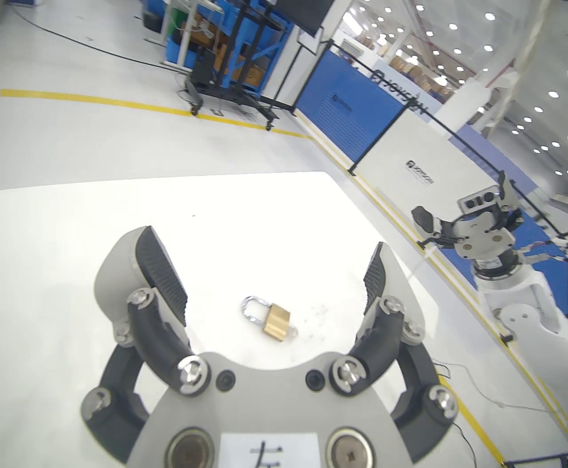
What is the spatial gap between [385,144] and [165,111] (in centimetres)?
280.0

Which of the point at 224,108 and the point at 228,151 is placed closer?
the point at 228,151

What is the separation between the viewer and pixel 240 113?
8.386 feet

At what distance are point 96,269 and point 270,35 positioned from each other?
328.6 centimetres

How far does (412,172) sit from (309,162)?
1422mm

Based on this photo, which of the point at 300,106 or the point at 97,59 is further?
the point at 300,106

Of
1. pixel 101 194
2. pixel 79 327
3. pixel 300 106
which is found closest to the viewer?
pixel 79 327

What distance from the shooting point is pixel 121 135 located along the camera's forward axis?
1.347 meters

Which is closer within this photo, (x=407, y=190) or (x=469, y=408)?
(x=469, y=408)

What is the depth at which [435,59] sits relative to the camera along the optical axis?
13.276ft

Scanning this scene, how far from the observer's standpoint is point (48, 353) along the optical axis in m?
0.172

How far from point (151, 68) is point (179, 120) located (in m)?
0.901

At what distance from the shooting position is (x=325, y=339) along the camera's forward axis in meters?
0.342

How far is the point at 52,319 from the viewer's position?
18.7 centimetres

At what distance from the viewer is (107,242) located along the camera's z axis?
0.836 feet

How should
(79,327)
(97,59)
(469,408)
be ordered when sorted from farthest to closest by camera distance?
1. (97,59)
2. (469,408)
3. (79,327)

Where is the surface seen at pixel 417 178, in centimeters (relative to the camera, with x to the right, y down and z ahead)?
(191.5, -75.8, 280.4)

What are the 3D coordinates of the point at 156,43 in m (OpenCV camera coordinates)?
(-1.511, -2.424, 2.498)

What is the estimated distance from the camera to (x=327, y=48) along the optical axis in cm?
312.9

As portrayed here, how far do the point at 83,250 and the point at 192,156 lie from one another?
1.562m

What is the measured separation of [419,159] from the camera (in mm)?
2738

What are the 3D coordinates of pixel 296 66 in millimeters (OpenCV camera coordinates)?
(314, -2563, 3135)

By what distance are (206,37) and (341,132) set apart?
2214mm
